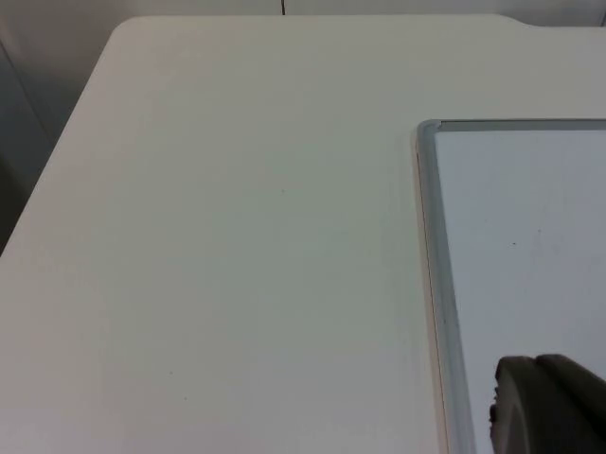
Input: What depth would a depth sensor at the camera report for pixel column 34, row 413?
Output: Approx. 406 mm.
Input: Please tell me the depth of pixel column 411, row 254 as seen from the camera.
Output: Approx. 492 mm.
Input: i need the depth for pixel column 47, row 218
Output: Approx. 527 mm.
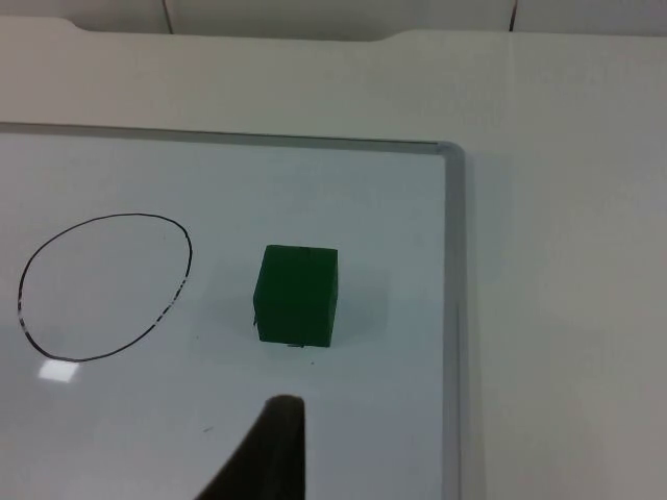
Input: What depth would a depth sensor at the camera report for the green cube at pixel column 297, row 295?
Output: Approx. 395 mm.
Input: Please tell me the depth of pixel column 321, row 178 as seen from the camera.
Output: Approx. 547 mm.
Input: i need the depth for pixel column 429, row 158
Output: Approx. 558 mm.
